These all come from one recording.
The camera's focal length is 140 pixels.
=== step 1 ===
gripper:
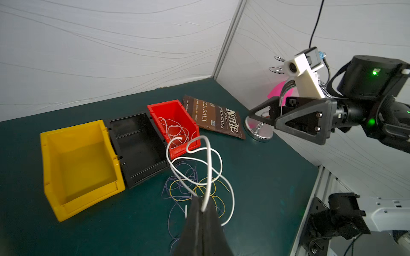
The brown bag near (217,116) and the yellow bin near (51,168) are 51.1 cm apart.
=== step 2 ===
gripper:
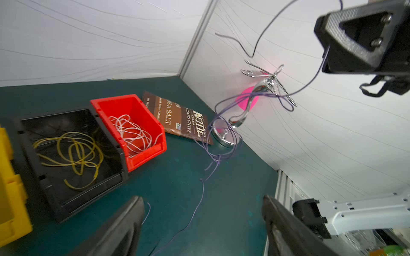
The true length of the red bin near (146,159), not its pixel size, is 18.5 cm.
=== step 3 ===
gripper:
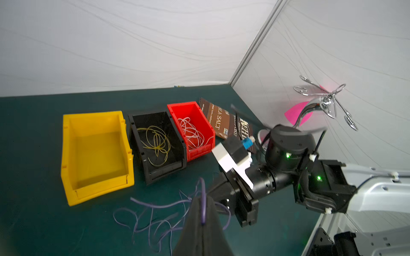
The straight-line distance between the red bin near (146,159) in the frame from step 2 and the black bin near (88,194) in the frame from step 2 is 12.7 cm.
